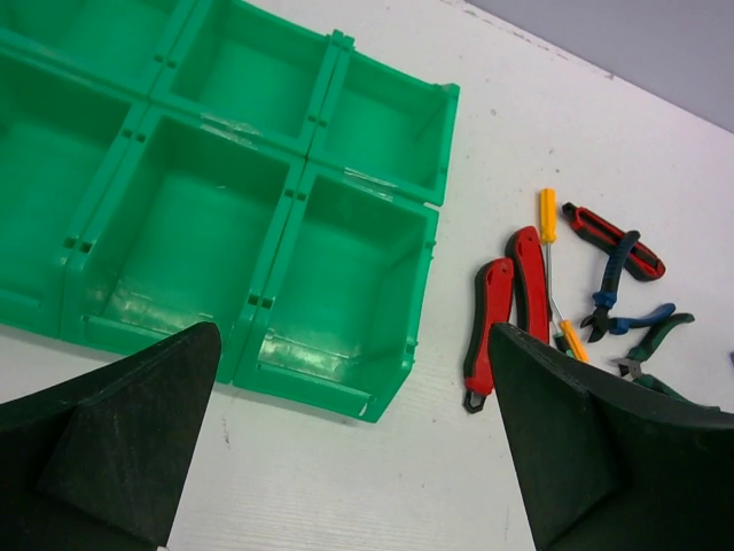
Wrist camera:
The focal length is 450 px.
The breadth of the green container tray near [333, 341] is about 4.6 in.
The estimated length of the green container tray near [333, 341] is 6.9 in.
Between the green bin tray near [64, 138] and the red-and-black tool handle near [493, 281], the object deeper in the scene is the red-and-black tool handle.
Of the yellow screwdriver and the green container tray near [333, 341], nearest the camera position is the green container tray.
